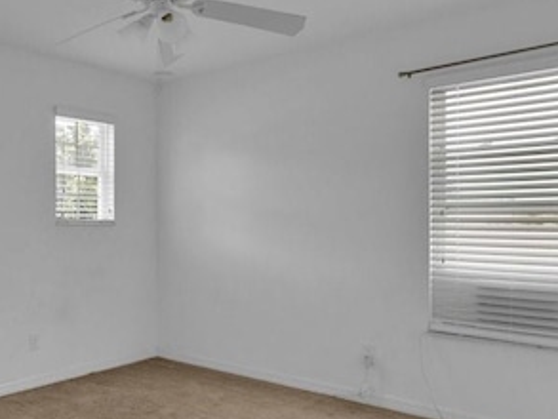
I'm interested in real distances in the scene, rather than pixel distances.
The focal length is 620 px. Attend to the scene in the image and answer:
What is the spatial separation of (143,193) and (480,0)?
295cm

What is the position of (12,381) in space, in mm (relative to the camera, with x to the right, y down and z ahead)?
(-1937, 1265, 4229)

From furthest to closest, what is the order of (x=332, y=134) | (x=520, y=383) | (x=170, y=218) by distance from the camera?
(x=170, y=218), (x=332, y=134), (x=520, y=383)

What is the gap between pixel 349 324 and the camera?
181 inches

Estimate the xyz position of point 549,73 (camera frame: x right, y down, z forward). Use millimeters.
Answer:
(1453, -749, 3893)

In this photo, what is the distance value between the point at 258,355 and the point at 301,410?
2.83ft

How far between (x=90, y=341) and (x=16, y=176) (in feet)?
4.97

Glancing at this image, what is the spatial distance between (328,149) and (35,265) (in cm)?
234

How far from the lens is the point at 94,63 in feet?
16.0

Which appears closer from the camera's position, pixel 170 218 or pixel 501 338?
pixel 501 338

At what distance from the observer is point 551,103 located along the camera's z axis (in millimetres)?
3887

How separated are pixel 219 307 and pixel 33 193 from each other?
183cm

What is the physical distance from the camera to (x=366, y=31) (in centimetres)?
448

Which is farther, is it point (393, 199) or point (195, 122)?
point (195, 122)

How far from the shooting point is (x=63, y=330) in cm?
465

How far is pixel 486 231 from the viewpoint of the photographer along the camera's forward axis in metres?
4.05

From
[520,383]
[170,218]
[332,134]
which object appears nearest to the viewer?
[520,383]

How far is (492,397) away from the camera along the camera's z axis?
13.3ft

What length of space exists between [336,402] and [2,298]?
2475mm

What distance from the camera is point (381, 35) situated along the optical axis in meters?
4.49

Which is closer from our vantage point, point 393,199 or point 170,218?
point 393,199

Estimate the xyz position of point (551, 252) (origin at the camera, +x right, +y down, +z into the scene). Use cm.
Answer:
(146, 25, 385)

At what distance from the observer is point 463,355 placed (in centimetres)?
415
